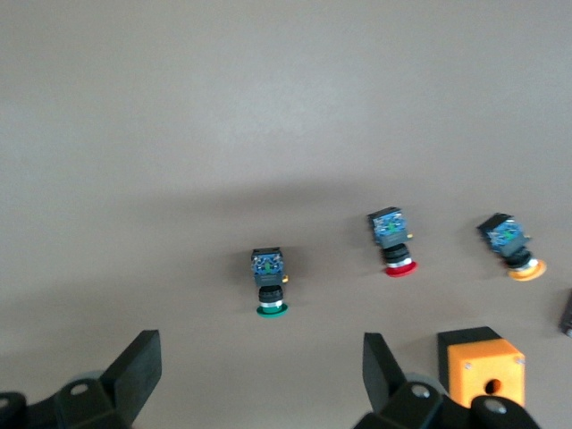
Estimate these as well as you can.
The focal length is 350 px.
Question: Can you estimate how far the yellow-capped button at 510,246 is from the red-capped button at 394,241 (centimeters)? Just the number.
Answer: 14.2

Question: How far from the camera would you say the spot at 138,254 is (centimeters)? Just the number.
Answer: 41.6

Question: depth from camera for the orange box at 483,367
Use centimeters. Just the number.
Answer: 39.4

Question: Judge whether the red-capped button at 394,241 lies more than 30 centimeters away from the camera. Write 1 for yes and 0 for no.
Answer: 1

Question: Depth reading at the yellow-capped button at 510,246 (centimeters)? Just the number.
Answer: 40.4

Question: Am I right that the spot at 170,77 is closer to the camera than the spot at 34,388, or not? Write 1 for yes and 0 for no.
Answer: 1

